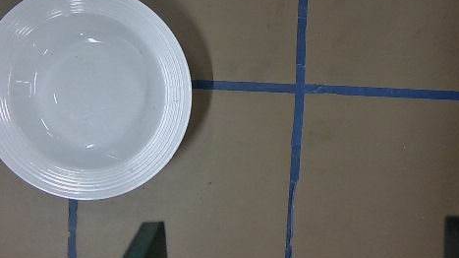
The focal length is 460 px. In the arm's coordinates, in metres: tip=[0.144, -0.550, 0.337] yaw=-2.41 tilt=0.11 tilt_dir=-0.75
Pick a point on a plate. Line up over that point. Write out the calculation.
Plate: at (84, 88)
Where the gripper would land: (284, 115)
Error right in the image ≈ -0.216 m
Error up in the image ≈ 0.035 m
Image right, in the arm's axes = (cos(yaw), sin(yaw)) = (cos(-2.41), sin(-2.41)) = (-0.744, -0.668)
Image up, in the arm's axes = (-sin(yaw), cos(yaw)) = (0.668, -0.744)
Move = error right × image right + error up × image up = -0.216 × (-0.744, -0.668) + 0.035 × (0.668, -0.744) = (0.184, 0.118) m
Target = tip + move = (0.144, -0.550) + (0.184, 0.118) = (0.328, -0.432) m
Length of the move = √(0.184² + 0.118²) = 0.219 m
Lined up to begin with (within 0.02 m)? 0.219 ≥ 0.02, so no
